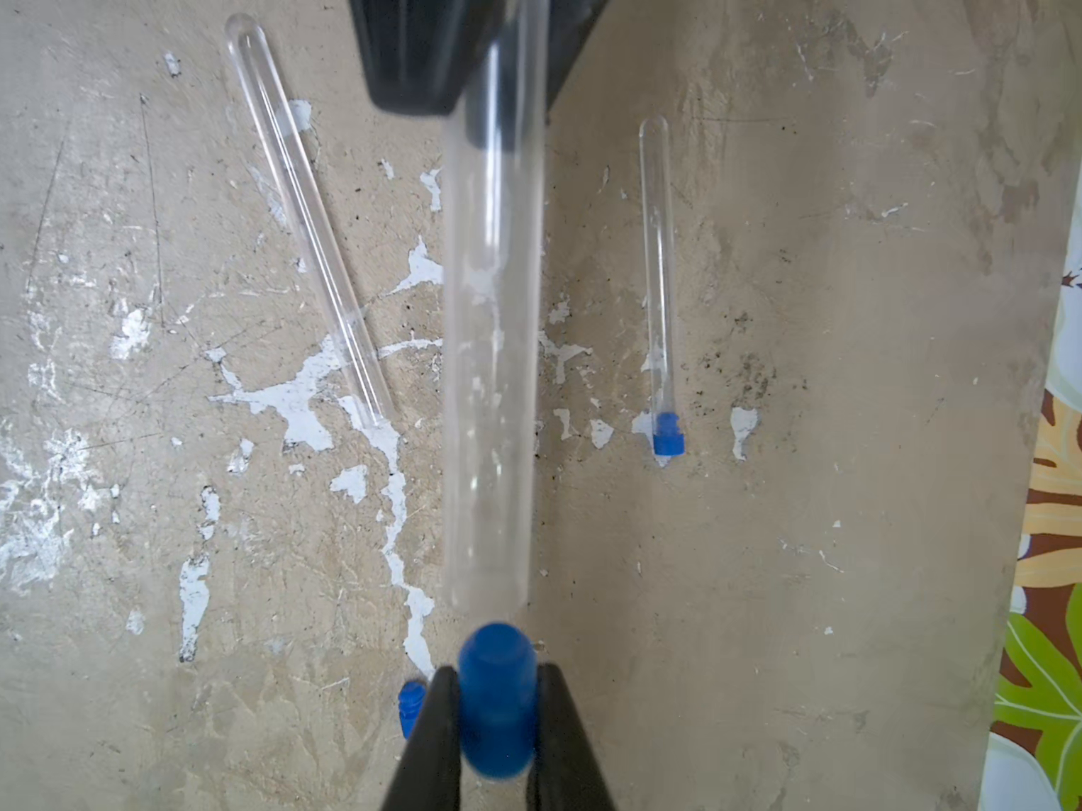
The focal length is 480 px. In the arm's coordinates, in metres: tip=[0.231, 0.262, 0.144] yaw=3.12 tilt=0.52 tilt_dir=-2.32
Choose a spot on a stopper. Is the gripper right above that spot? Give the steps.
Stopper: pixel (495, 707)
Where the gripper would land: (493, 696)
Gap right in the image ≈ -0.005 m
Gap up in the image ≈ 0.008 m, after correcting for the viewing angle (in raw pixels, the point is below the landing spot)
Image right, in the arm's axes = (cos(yaw), sin(yaw)) = (cos(3.12), sin(3.12)) = (-1.000, 0.022)
Image up, in the arm's axes = (-sin(yaw), cos(yaw)) = (-0.022, -1.000)
Move = gap right × image right + gap up × image up = -0.005 × (-1.000, 0.022) + 0.008 × (-0.022, -1.000) = (0.005, -0.008) m
New position = tip + move = (0.231, 0.262) + (0.005, -0.008) = (0.236, 0.254) m
Length of the move = √(0.005² + (-0.008)²) = 0.009 m
Lined up (within 0.02 m)? 0.009 < 0.02, so yes
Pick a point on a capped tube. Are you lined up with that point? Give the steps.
Capped tube: pixel (659, 280)
Where the gripper would land: (493, 696)
Gap right in the image ≈ 0.143 m
Gap up in the image ≈ 0.109 m
Image right, in the arm's axes = (cos(yaw), sin(yaw)) = (cos(3.12), sin(3.12)) = (-1.000, 0.022)
Image up, in the arm's axes = (-sin(yaw), cos(yaw)) = (-0.022, -1.000)
Move = gap right × image right + gap up × image up = 0.143 × (-1.000, 0.022) + 0.109 × (-0.022, -1.000) = (-0.145, -0.106) m
New position = tip + move = (0.231, 0.262) + (-0.145, -0.106) = (0.086, 0.156) m
Length of the move = √((-0.145)² + (-0.106)²) = 0.180 m
Lined up (within 0.02 m)? 0.180 ≥ 0.02, so no
